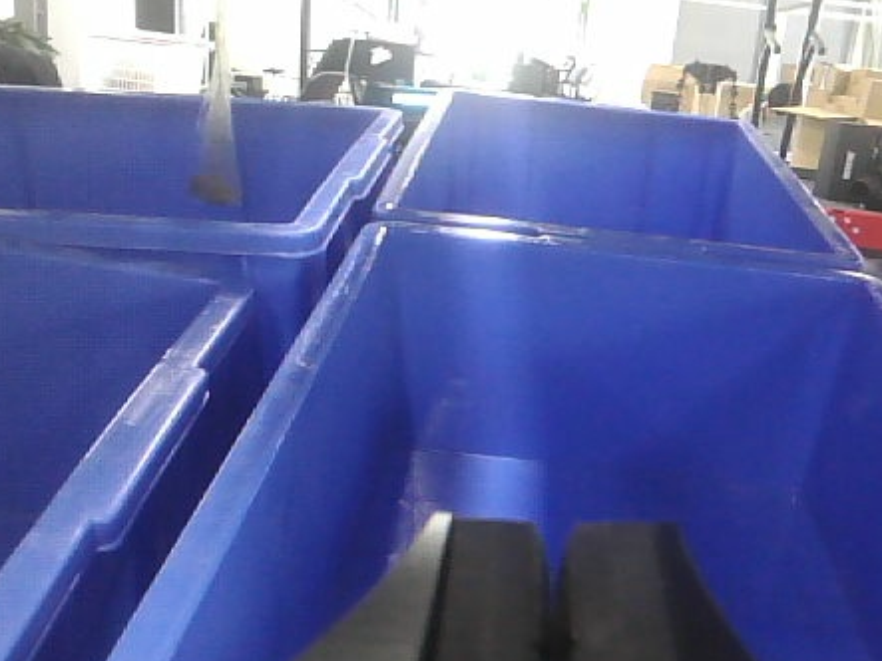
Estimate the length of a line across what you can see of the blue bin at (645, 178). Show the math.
Real size ≈ 34.4 cm
Edges: (404, 153), (808, 195)
Size in the image = √((808 - 404)² + (195 - 153)²) = 406 px
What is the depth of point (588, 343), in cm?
67.6
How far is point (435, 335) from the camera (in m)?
0.673
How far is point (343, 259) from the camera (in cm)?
61.6
